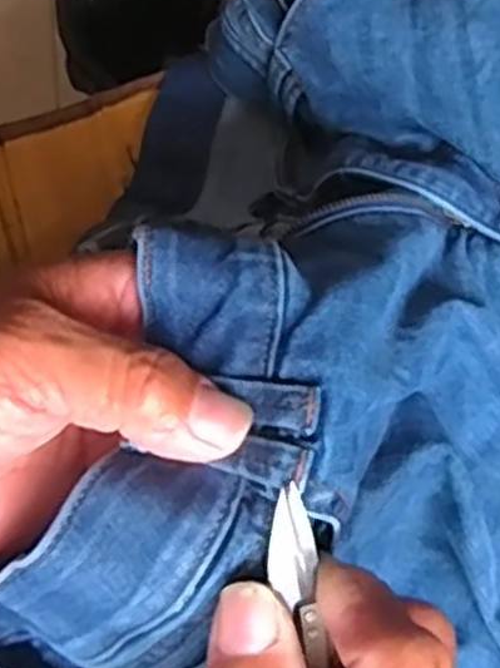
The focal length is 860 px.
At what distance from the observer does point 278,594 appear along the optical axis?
0.26 metres

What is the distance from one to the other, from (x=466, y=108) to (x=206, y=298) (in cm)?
17.5

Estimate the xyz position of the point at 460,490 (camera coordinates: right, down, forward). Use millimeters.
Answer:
(83, 61, 341)

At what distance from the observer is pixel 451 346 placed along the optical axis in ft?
1.12

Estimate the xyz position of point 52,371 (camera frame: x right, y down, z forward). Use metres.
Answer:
(-0.052, 0.009, 0.248)

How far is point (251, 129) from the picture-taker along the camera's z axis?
50.9cm

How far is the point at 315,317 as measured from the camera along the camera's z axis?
0.878ft

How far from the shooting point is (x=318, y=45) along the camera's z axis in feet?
1.35

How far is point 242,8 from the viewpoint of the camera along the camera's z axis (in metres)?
0.47

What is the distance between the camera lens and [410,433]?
0.34 metres

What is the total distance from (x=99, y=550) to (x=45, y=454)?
0.04m

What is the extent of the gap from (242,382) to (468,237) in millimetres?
144

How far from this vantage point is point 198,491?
268 mm

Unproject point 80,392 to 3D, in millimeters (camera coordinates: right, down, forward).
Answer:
(-45, 15, 250)

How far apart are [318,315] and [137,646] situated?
0.365 feet

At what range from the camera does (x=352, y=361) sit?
0.877ft

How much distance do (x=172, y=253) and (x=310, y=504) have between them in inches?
3.38
